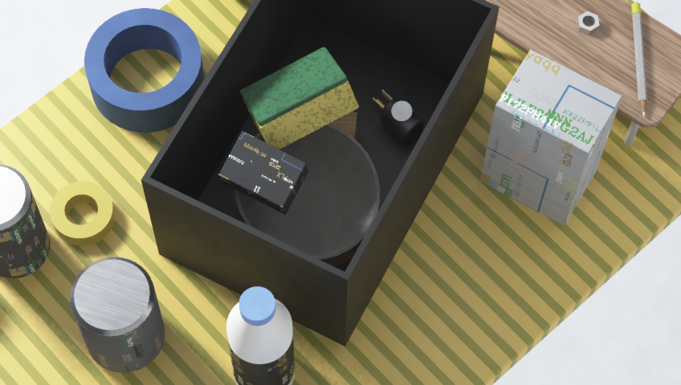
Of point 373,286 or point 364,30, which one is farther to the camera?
point 364,30

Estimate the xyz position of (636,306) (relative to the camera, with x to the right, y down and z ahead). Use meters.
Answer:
(0.459, 0.178, 2.551)

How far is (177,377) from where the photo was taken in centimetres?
151.9

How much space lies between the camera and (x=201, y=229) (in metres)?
1.45

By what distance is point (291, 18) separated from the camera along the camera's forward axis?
5.298 ft

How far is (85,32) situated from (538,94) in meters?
1.43

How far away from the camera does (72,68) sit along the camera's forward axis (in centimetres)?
271.5

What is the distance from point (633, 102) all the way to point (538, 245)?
0.16 metres

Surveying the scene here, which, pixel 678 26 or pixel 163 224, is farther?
pixel 678 26

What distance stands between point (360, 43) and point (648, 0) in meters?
1.24

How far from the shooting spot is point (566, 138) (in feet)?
4.73

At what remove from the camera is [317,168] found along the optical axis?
61.55 inches

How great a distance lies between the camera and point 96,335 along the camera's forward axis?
142.8cm

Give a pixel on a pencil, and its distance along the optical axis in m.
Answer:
(639,56), 1.576 m

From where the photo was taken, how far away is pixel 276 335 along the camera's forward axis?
1386 millimetres

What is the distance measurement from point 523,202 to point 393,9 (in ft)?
0.74

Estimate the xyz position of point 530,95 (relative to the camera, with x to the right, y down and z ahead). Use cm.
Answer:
(16.9, -8.6, 146.0)

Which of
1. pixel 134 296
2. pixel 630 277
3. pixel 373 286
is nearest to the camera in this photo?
pixel 134 296
